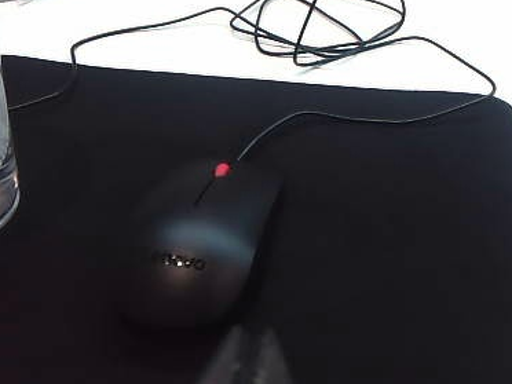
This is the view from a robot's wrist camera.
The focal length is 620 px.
The mouse seen at 187,251 lies ahead of the gripper tips, along the gripper axis, by 4.7 inches.
The lateral offset of the mouse seen at 187,251 from the gripper fingertips is 1.7 inches to the left.
